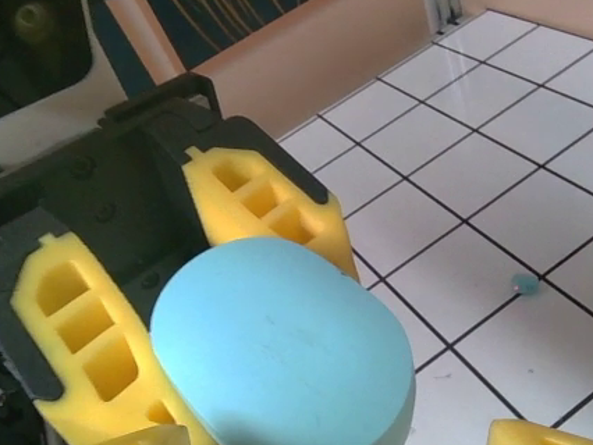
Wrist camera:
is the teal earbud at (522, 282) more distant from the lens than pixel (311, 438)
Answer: Yes.
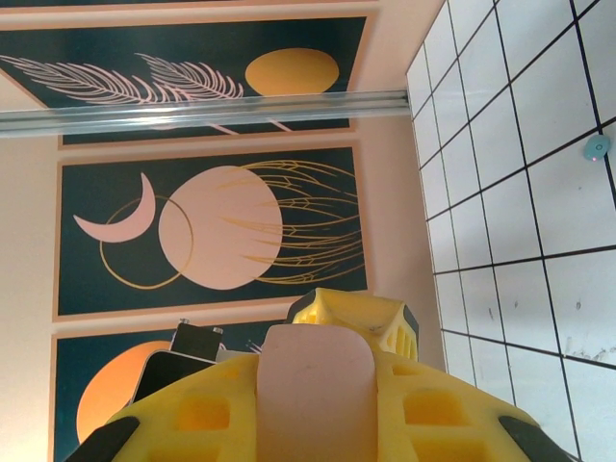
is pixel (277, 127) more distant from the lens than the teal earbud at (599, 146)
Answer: Yes.
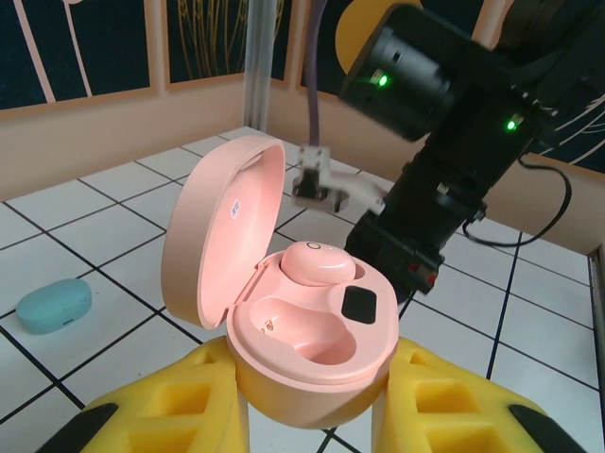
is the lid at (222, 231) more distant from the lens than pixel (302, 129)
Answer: No.
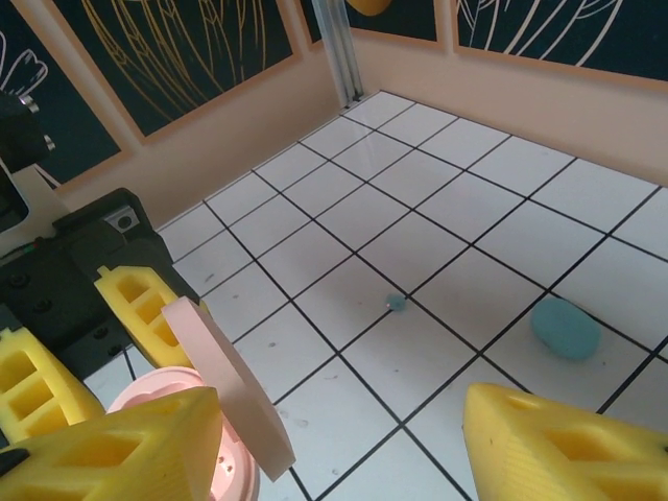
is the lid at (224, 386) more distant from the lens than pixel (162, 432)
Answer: Yes.
